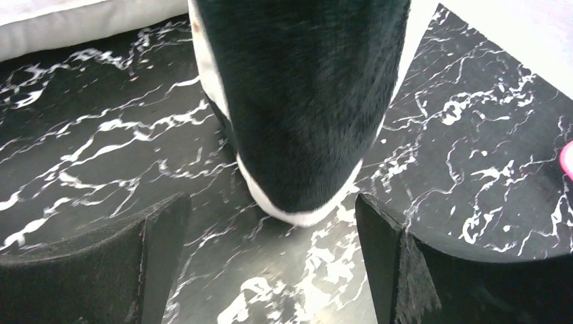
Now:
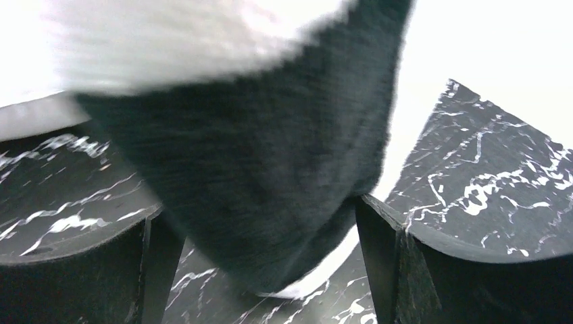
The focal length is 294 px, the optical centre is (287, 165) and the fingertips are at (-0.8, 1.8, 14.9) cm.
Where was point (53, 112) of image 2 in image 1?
[85, 23]
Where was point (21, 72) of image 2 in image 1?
out of view
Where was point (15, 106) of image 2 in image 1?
[55, 15]
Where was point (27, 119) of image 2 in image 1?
[62, 29]
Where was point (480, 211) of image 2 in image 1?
[454, 122]
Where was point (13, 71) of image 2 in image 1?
out of view
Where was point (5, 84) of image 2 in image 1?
out of view
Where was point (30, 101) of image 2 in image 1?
[68, 10]
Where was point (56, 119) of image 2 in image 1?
[86, 31]
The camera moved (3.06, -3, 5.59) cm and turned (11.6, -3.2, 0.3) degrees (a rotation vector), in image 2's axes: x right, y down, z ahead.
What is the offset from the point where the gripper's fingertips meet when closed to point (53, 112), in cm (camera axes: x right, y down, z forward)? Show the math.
In image 1: (85, 23)
Lens distortion: small
Corrected for the turn = (85, 23) rotated by (-11.6, 3.2, -0.3) degrees = (121, 95)
Disparity in x = 121 - 53 = 68 px
Pixels from centre = 121 - 287 = -166 px
Depth = (focal length · move right - pixels from centre · move ahead) / disparity = (294 · 3.06 - (-166) · 5.59) / 68 = (899.64 - (-927.94)) / 68 = 1827.58 / 68 = 26.9 cm
Right of the camera ≈ -21.7 cm
Down from the camera ≈ -4.9 cm
From the fingertips = (right, down, depth) - fingertips = (-21.7, -4.9, 26.9) - (-0.8, 1.8, 14.9) = (-20.9, -6.7, 12.0) cm
Would the fingertips close on that exact spot? no
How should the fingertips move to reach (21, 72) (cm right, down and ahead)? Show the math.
In image 1: out of view, so can't triangulate
Depth ≈ 23.5 cm
Right of the camera ≈ -21.5 cm
Down from the camera ≈ -7.5 cm
From the fingertips = (right, down, depth) - fingertips = (-21.5, -7.5, 23.5) - (-0.8, 1.8, 14.9) = (-20.7, -9.3, 8.6) cm
Would the fingertips close on that exact spot? no
